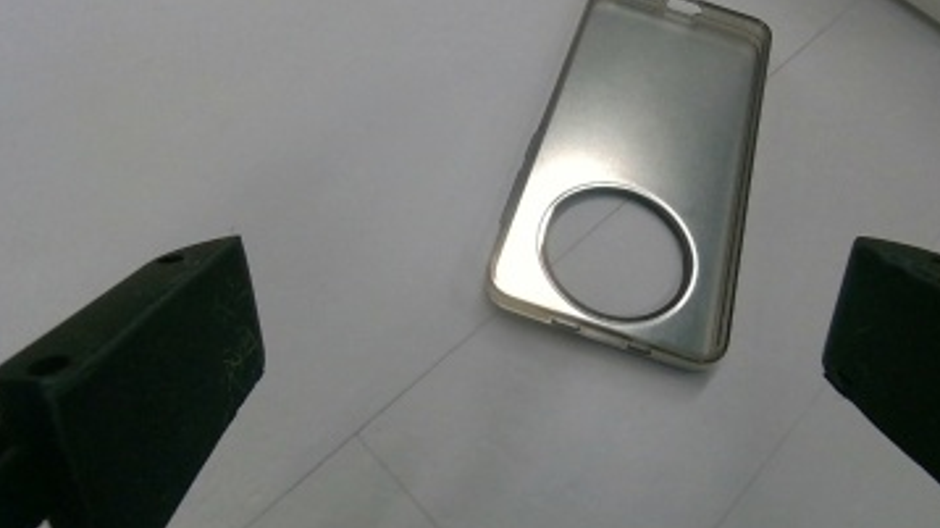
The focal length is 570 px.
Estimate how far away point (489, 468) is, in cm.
16.7
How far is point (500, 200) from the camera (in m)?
0.204
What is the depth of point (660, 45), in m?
0.243
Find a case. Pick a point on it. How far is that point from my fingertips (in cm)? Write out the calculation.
Where the fingertips would meet: at (532, 280), depth ≈ 10.8 cm
Case: at (634, 187), depth ≈ 21.1 cm
Ahead = object depth - fingertip depth = 21.1 - 10.8 = 10.3 cm
Right of the fingertips ≈ 4.2 cm
Down from the fingertips ≈ -3.9 cm
Total distance = √(ahead² + right² + down²) = √(10.3² + 4.2² + (-3.9)²) = 11.8 cm
